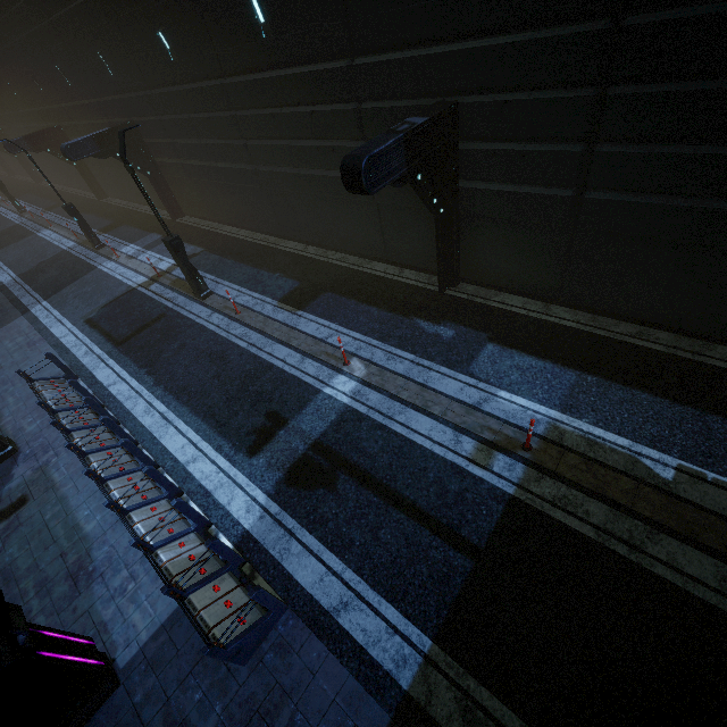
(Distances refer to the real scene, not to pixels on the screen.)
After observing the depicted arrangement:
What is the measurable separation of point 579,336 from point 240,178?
1455 centimetres

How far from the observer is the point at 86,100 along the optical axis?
66.6ft

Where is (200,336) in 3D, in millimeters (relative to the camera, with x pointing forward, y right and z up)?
(12477, -5595, 916)

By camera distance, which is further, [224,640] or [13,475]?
[13,475]

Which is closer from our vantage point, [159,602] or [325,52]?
[159,602]

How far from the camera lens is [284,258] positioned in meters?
15.3

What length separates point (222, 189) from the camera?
57.5 ft

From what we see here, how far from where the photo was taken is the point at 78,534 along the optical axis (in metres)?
8.02

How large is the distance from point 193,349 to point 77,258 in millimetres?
14059

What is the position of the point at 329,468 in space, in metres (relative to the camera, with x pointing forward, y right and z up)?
(7.96, -0.73, -2.30)

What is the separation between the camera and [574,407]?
25.8ft

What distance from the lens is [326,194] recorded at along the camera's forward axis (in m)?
13.0

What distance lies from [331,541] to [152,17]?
1829 cm

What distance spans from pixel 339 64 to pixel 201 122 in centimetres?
815

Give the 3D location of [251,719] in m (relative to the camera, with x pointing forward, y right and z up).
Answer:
(5.32, -1.64, -5.22)

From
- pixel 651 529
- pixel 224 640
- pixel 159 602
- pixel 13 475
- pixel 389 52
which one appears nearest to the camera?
pixel 224 640

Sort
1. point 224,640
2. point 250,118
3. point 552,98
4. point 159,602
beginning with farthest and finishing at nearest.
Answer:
point 250,118
point 552,98
point 159,602
point 224,640

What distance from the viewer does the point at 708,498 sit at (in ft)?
20.3

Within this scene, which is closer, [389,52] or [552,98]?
[552,98]

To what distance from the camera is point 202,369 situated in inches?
441

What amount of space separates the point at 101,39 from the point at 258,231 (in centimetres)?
1003

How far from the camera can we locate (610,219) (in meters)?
7.96

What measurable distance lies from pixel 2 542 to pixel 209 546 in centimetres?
621
